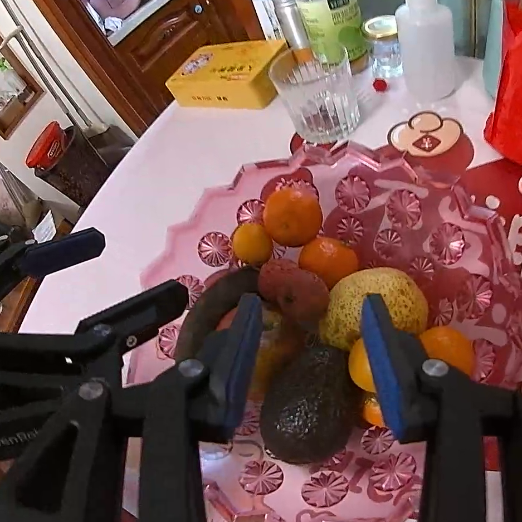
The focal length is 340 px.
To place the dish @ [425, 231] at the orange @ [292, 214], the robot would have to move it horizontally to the left in the image.
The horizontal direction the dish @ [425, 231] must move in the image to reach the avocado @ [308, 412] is left.
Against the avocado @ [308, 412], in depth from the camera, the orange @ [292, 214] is farther.
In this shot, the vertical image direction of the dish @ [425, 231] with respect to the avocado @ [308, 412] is up.
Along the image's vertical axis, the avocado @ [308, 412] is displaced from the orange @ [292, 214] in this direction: down.
